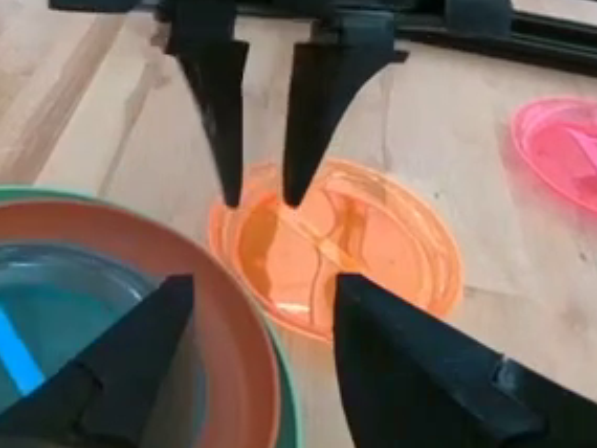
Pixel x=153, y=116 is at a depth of 50.3 centimeters.
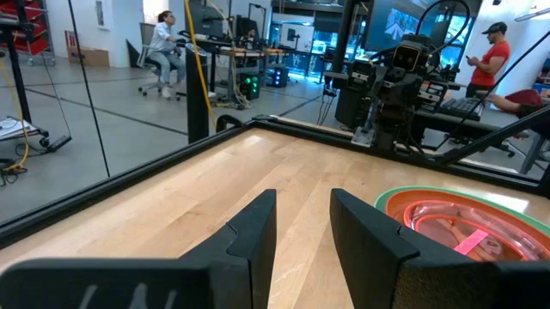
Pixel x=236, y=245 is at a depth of 6.3 centimeters.
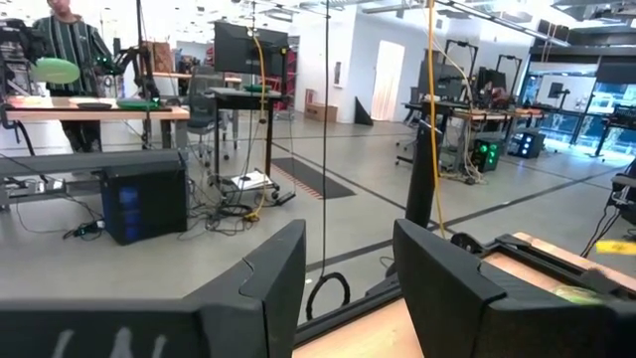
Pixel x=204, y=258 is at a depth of 208.8 centimeters.
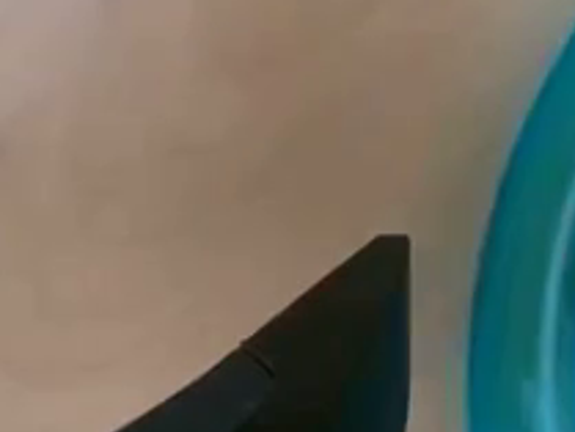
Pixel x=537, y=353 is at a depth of 11.0 centimeters.
